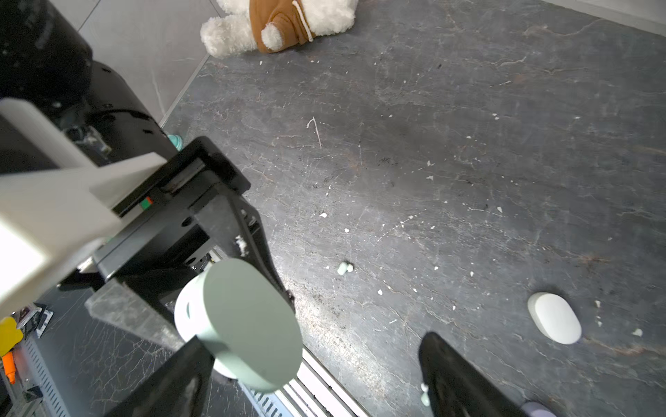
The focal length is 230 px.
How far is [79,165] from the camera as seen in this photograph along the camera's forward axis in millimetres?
74

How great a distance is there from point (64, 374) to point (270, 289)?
760 mm

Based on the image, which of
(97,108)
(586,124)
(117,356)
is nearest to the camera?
(97,108)

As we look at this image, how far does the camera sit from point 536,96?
1.261 feet

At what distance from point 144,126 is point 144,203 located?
0.211 feet

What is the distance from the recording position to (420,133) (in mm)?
423

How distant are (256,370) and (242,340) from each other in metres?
0.011

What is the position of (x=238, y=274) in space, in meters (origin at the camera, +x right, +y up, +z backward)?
(-0.037, -0.028, -0.107)

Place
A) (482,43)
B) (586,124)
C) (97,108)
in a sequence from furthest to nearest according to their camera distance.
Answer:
(482,43), (586,124), (97,108)

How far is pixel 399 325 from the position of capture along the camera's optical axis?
377 mm

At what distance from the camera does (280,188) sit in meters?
0.477

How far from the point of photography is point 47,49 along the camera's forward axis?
4.16 inches

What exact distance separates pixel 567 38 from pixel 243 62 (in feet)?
2.054

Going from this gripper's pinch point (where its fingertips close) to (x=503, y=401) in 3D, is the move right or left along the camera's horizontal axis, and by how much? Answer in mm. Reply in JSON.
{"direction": "right", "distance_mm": 49}

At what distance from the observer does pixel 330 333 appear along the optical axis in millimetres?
402

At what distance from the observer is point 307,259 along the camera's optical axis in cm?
43.6

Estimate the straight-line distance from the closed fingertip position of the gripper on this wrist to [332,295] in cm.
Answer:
33.2

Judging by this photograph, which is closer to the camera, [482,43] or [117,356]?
[482,43]

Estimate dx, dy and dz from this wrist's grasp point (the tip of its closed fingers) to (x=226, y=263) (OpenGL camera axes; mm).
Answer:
(-41, 28, -11)

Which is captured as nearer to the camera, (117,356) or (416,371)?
(416,371)

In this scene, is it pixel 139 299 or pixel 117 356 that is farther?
pixel 117 356

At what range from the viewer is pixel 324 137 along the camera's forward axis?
472 millimetres

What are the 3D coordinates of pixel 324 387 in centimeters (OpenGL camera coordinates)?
(1.0, -27.8, -38.9)

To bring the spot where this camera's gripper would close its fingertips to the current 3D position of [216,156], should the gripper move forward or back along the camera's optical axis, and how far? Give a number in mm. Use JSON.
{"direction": "forward", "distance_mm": 37}

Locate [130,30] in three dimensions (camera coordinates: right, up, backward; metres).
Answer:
(-0.419, 0.373, -0.518)

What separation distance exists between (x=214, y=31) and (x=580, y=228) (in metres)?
0.686

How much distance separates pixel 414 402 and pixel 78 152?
461 millimetres
